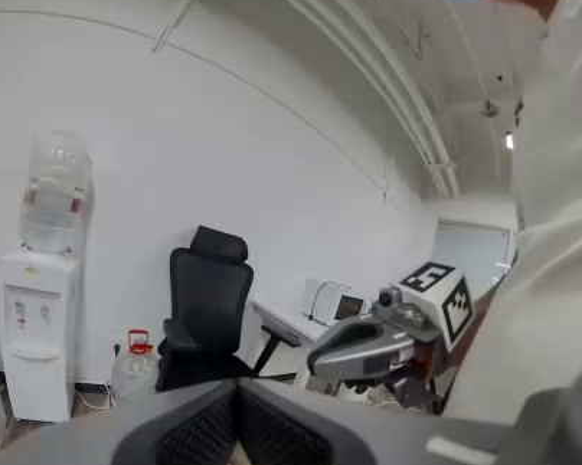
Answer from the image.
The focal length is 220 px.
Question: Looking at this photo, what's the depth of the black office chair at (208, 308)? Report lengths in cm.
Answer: Somewhere near 106.6 cm.

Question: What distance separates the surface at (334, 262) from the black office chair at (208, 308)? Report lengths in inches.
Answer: About 46.3 in.

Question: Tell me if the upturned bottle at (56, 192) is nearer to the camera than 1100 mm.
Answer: Yes.

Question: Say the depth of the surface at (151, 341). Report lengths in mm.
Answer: The surface at (151, 341) sits about 938 mm away.

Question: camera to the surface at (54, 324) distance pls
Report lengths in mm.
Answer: Depth: 471 mm.

